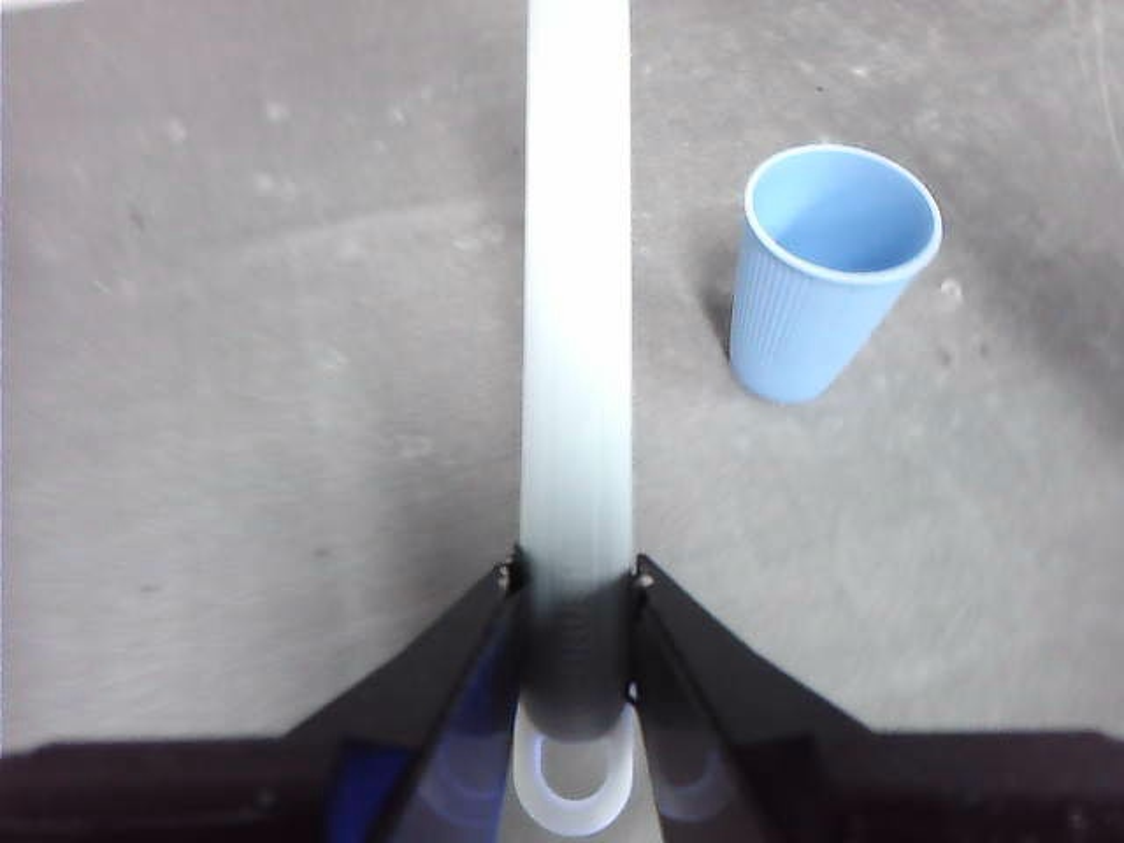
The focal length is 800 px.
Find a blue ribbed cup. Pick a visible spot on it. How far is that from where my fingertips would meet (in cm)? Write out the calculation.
Where the fingertips would meet: pixel (581, 614), depth ≈ 12.3 cm
Blue ribbed cup: pixel (840, 229), depth ≈ 38.7 cm
Forward = object depth − fingertip depth = 38.7 − 12.3 = 26.4 cm
Right of the fingertips ≈ 12.7 cm
Down from the fingertips ≈ -12.4 cm
Distance = √(forward² + right² + down²) = √(26.4² + 12.7² + (-12.4)²) = 31.8 cm
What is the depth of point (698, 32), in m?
0.603
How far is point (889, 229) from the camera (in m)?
0.367
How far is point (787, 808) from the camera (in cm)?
6.6
